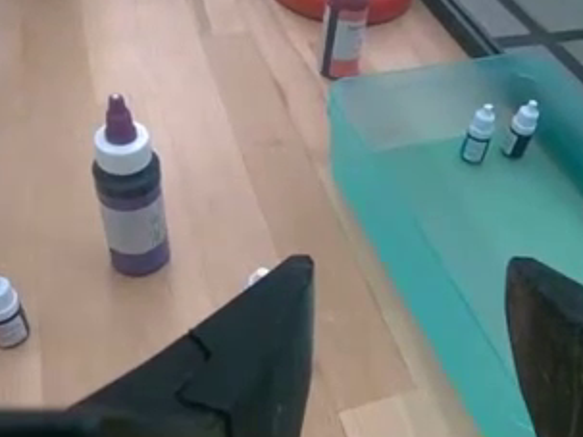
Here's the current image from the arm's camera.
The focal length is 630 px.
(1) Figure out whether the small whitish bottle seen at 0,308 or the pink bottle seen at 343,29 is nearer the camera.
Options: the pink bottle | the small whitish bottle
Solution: the small whitish bottle
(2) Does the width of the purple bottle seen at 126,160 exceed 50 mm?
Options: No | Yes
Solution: No
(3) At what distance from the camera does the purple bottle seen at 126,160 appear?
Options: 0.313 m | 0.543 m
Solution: 0.313 m
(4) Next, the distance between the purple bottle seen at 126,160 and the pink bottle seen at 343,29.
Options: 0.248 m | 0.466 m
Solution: 0.248 m
